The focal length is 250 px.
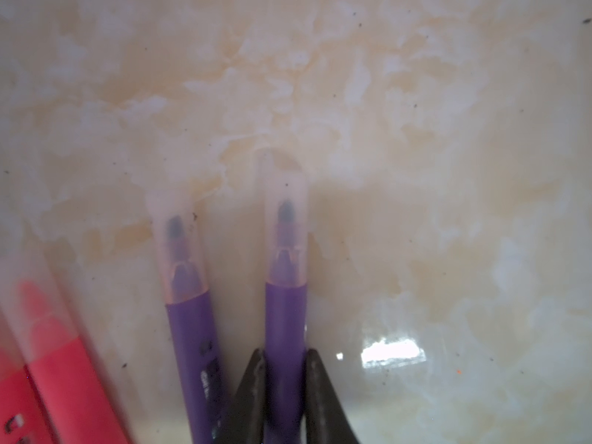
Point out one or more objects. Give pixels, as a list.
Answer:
- caps (286,215)

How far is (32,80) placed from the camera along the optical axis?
0.290 ft

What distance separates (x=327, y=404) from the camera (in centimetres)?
6.8

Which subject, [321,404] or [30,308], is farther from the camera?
[30,308]

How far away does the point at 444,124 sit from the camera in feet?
0.305

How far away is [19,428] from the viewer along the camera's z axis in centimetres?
8.8

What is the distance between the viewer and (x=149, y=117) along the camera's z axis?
0.297 feet

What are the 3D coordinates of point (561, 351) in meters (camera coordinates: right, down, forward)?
(0.101, 0.046, 0.100)

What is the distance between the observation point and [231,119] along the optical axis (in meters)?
0.091

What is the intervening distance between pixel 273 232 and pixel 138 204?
0.053 m

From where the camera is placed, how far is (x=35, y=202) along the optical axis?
9.2cm

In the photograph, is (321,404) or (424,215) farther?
(424,215)

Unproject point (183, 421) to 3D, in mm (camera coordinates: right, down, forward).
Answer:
(-46, 76, 100)

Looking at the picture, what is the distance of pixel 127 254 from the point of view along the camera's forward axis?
9.4cm

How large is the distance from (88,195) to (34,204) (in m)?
0.022

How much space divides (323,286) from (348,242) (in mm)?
18

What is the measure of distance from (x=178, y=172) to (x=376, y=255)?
0.263ft
